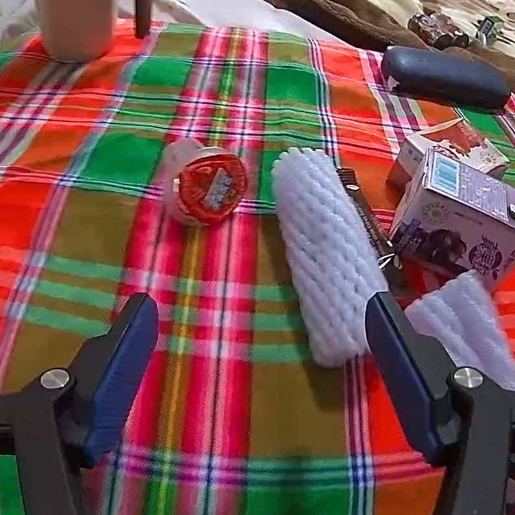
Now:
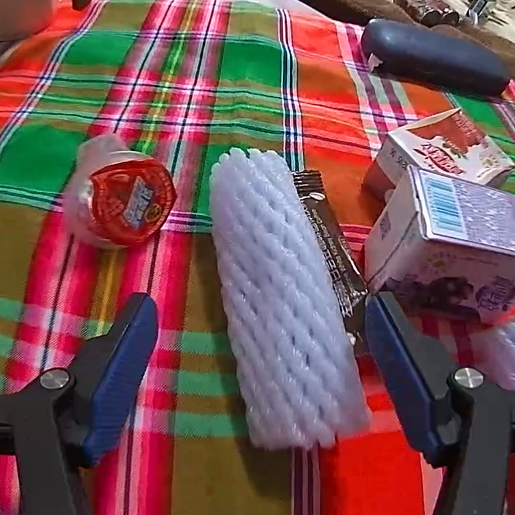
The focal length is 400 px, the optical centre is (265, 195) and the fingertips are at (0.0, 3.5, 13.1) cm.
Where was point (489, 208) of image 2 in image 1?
[483, 186]
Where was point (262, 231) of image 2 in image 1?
[317, 204]
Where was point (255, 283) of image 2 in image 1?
[313, 242]
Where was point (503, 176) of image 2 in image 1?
[499, 170]
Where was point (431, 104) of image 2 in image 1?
[440, 116]
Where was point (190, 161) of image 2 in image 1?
[251, 162]
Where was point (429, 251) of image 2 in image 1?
[428, 200]
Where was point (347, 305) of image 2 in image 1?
[381, 262]
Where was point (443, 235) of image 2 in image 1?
[439, 190]
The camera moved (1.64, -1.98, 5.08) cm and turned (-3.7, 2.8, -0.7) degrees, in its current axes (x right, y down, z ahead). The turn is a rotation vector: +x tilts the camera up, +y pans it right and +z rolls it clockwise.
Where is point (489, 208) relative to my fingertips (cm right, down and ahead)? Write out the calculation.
In image 1: (483, 186)
Lens distortion: large, but it mostly cancels out here
Without the rotation = (483, 186) rotated by (3.7, -2.8, 0.7) degrees = (459, 163)
Parallax in y = 163 − 208 = -45 px
Pixels from centre = 163 − 195 = -32 px
Depth = (focal length × move down − pixels from centre × move ahead) ÷ parallax = (400 × (-1.98) − (-32) × 5.08) ÷ (-45) = (-792 − (-162.56)) ÷ (-45) = -629.44 ÷ (-45) = 14.0 cm
Right of the camera ≈ 8.8 cm
Down from the camera ≈ 0.5 cm
From the fingertips = (right, down, depth) − fingertips = (8.8, 0.5, 14.0) − (0.0, 3.5, 13.1) = (8.8, -3.0, 0.9) cm
Between the fingers? no
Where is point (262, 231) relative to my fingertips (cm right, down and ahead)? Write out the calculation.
In image 1: (317, 204)
Lens distortion: small
Without the rotation = (317, 204) rotated by (3.7, -2.8, 0.7) degrees = (297, 179)
Parallax in y = 179 − 231 = -52 px
Pixels from centre = 179 − 195 = -16 px
Depth = (focal length × move down − pixels from centre × move ahead) ÷ parallax = (400 × (-1.98) − (-16) × 5.08) ÷ (-52) = (-792 − (-81.28)) ÷ (-52) = -710.72 ÷ (-52) = 13.7 cm
Right of the camera = (x − centre x) × depth ÷ focal length = (262 − 265) × 13.7 ÷ 400 = -0.1 cm
Down from the camera = (y − centre y) × depth ÷ focal length = (231 − 195) × 13.7 ÷ 400 = 1.2 cm
From the fingertips = (right, down, depth) − fingertips = (-0.1, 1.2, 13.7) − (0.0, 3.5, 13.1) = (-0.1, -2.3, 0.6) cm
Between the fingers? no
